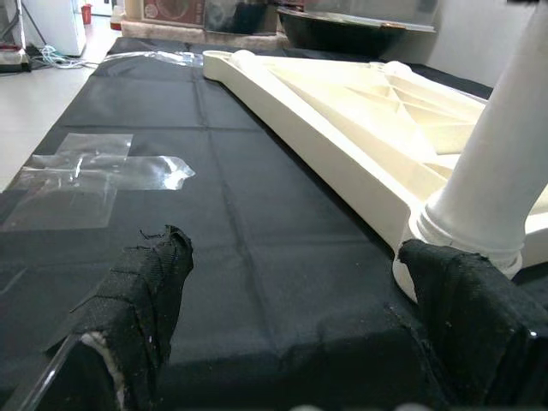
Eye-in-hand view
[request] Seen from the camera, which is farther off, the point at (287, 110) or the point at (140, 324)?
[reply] the point at (287, 110)
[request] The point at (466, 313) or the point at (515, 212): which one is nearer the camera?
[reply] the point at (466, 313)
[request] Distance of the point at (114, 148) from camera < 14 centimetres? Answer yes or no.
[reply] no
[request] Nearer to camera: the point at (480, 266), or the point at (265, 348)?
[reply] the point at (480, 266)
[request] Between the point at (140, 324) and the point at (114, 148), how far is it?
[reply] approximately 27.1 centimetres
